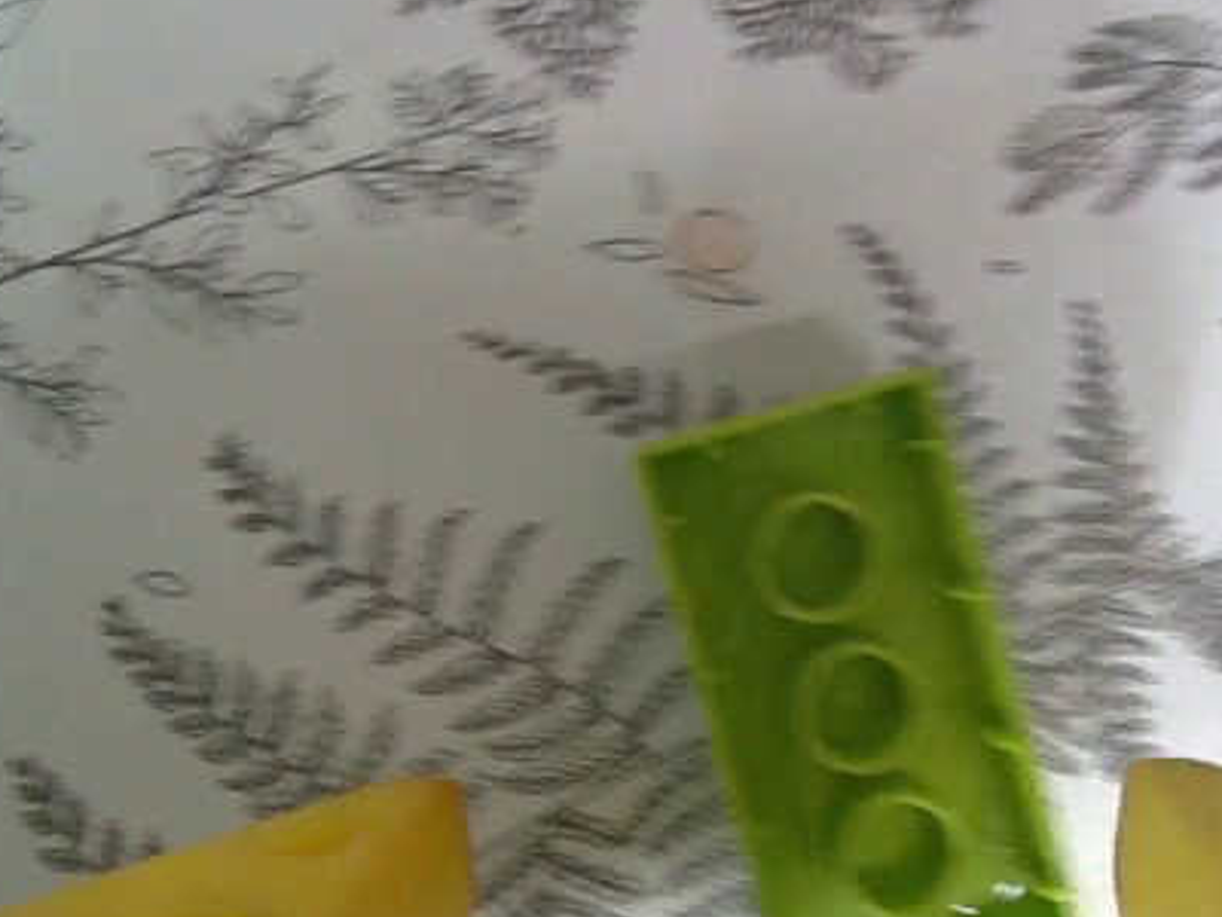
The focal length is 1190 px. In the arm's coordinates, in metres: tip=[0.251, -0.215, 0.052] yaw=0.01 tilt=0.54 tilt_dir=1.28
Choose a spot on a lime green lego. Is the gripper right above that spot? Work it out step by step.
Lime green lego: at (826, 567)
Going straight down, the gripper lands at: (744, 749)
Error right in the image ≈ 0.008 m
Error up in the image ≈ 0.018 m
Image right, in the arm's axes = (cos(yaw), sin(yaw)) = (cos(0.01), sin(0.01)) = (1.000, 0.010)
Image up, in the arm's axes = (-sin(yaw), cos(yaw)) = (-0.010, 1.000)
Move = error right · image right + error up · image up = 0.008 · (1.000, 0.010) + 0.018 · (-0.010, 1.000) = (0.008, 0.018) m
Target = tip + move = (0.251, -0.215) + (0.008, 0.018) = (0.259, -0.197) m
Length of the move = √(0.008² + 0.018²) = 0.01970 m
Lined up (within 0.02 m)? 0.01970 < 0.02, so yes
